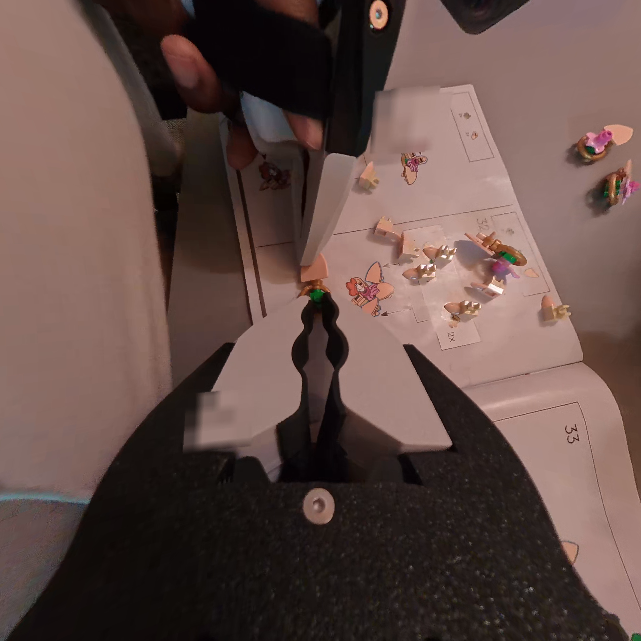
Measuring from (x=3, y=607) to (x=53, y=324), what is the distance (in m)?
0.112

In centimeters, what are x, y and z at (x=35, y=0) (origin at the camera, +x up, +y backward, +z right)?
(7.8, -6.6, -6.9)

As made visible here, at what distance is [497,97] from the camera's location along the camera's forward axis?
7.51 inches

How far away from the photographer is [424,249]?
161mm

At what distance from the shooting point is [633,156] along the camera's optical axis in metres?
0.187

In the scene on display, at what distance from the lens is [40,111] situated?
2.45 inches

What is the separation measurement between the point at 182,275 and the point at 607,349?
245 millimetres

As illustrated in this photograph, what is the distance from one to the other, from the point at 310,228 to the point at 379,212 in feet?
0.196

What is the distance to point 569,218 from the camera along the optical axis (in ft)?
0.567

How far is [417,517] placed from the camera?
4.8 cm

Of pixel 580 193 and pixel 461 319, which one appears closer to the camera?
pixel 461 319

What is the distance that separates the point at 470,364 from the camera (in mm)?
147

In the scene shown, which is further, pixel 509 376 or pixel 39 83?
pixel 509 376

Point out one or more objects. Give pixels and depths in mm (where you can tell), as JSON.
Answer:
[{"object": "open instruction booklet", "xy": [485, 194], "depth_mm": 173}, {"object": "green stud", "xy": [316, 294]}]

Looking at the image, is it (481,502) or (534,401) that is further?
(534,401)

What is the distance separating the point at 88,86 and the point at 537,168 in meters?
0.238

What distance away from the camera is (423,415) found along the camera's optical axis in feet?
0.230

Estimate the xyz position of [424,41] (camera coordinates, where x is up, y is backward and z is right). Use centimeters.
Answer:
(20.6, -19.8, 7.7)
